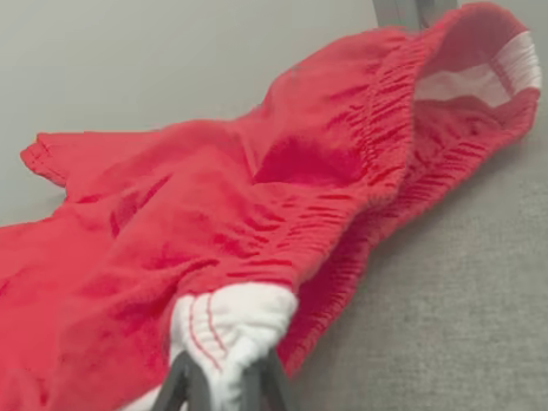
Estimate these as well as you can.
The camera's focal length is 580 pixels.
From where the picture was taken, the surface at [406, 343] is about 15 centimetres away.
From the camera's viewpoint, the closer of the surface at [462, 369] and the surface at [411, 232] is the surface at [462, 369].
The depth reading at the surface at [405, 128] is 18 centimetres.
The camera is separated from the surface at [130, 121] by 65 centimetres.
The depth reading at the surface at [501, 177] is 21 centimetres.
